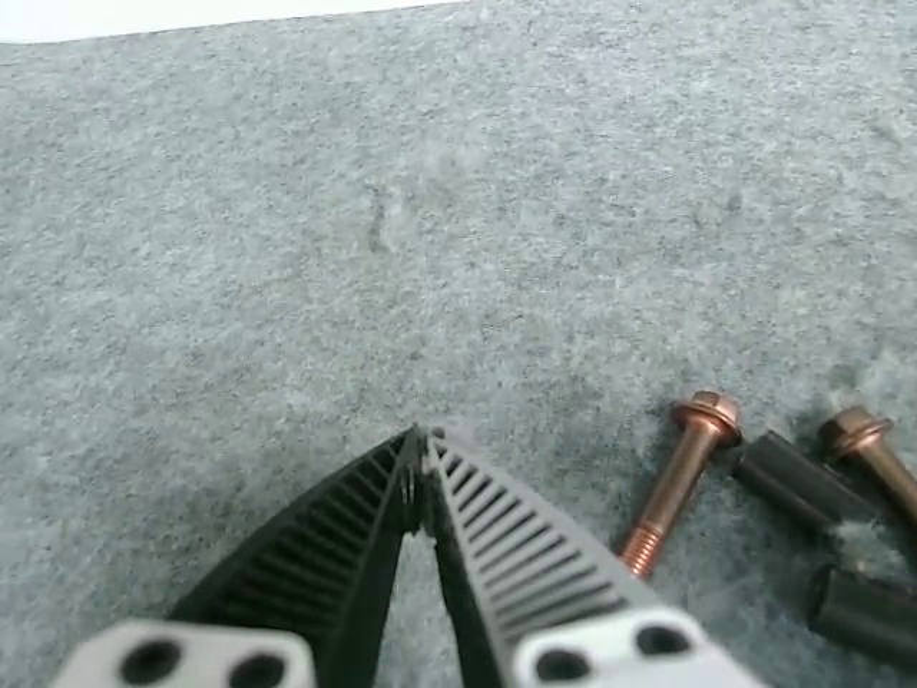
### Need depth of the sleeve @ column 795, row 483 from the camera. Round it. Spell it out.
seventeen centimetres

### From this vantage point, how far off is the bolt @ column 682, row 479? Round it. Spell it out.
eighteen centimetres

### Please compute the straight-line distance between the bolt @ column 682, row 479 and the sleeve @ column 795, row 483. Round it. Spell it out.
three centimetres

